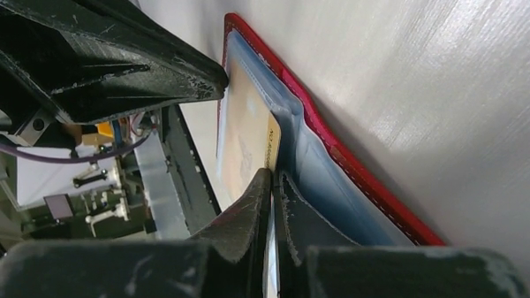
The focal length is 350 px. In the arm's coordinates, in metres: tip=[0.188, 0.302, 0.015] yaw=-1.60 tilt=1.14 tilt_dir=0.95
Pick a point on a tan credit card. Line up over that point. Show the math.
Tan credit card: pixel (252, 139)
Spot straight below the gripper: (288, 171)
Offset right in the picture ~ -0.016 m
Offset up in the picture ~ 0.012 m
Picture right, in the arm's axes = (cos(yaw), sin(yaw)) = (cos(-1.60), sin(-1.60)) = (-0.029, -1.000)
Picture up, in the arm's axes = (-sin(yaw), cos(yaw)) = (1.000, -0.029)
Move = offset right * picture right + offset up * picture up = -0.016 * (-0.029, -1.000) + 0.012 * (1.000, -0.029) = (0.012, 0.016) m
Goal = tip + move = (0.188, 0.302) + (0.012, 0.016) = (0.200, 0.318) m
Length of the move = sqrt(0.012**2 + 0.016**2) = 0.02000 m
Lined up before moving (within 0.02 m)? 0.02000 >= 0.02, so no
